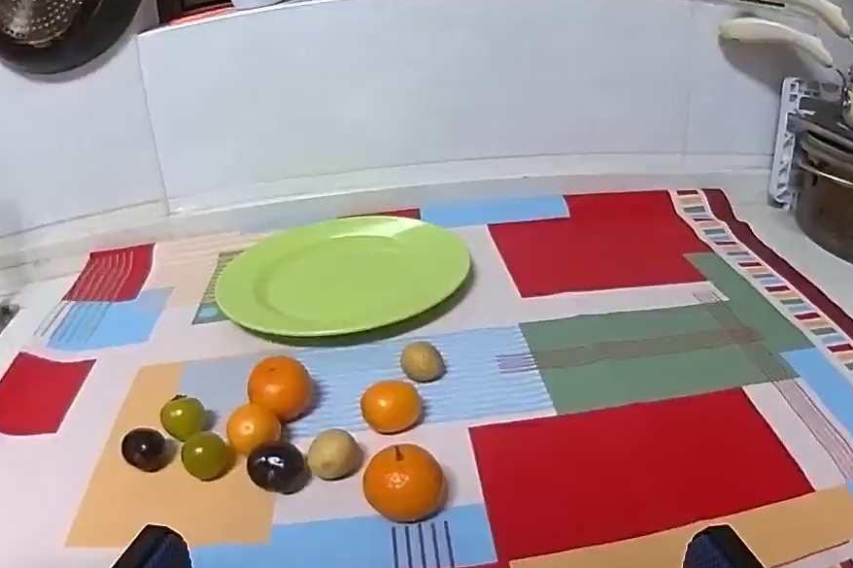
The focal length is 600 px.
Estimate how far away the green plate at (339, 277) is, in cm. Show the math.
True size: about 21.9 cm
Edge pixels: (215, 298), (468, 255)
Size in pixels = sqrt((468 - 215)^2 + (298 - 255)^2) = 257 px
Depth = focal length * true size / size in pixels = 600 * 21.9 / 257 = 51.1 cm
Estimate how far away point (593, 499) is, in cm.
30.3
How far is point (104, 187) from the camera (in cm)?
57.7
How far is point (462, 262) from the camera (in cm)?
50.1
